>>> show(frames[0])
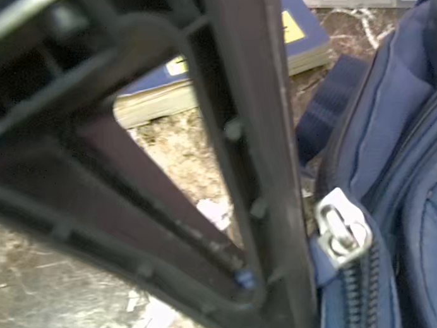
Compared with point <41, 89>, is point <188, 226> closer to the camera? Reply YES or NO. NO
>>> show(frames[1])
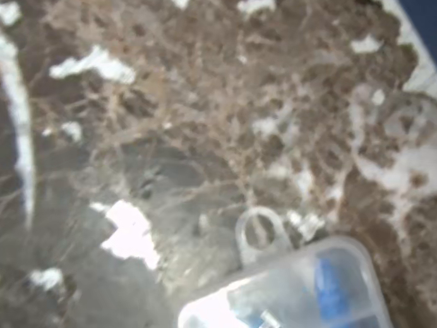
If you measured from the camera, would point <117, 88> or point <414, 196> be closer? point <414, 196>
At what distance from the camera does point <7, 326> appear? 12.1 cm
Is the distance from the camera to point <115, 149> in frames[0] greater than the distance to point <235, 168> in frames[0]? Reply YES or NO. YES
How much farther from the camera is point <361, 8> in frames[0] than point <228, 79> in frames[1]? 22.4 cm
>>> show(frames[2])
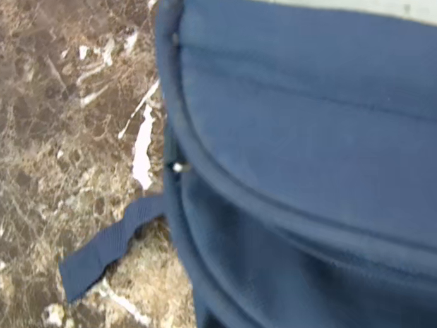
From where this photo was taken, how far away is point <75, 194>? 31.0 cm
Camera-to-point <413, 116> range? 7.9 cm
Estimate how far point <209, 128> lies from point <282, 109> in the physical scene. 1.6 cm
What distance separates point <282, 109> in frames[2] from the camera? 9.4 cm
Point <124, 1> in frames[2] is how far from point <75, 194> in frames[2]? 12.8 cm
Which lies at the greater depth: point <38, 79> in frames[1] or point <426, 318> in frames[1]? point <38, 79> in frames[1]
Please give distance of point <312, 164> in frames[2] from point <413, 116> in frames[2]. 2.2 cm
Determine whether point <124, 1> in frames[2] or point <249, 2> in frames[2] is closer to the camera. point <249, 2> in frames[2]
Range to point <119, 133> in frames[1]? 11.5 cm
